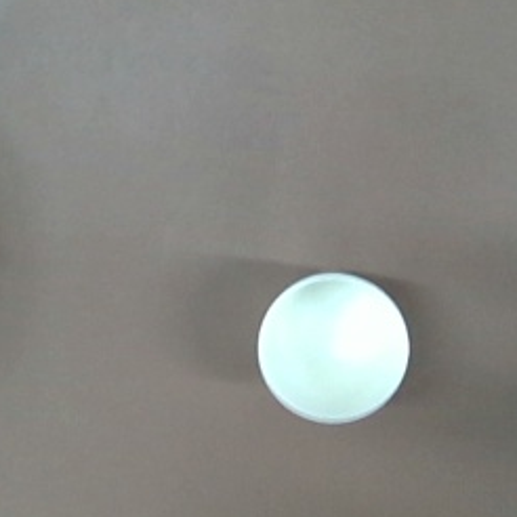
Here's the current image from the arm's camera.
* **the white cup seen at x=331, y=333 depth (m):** 0.433
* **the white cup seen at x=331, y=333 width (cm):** 7.7
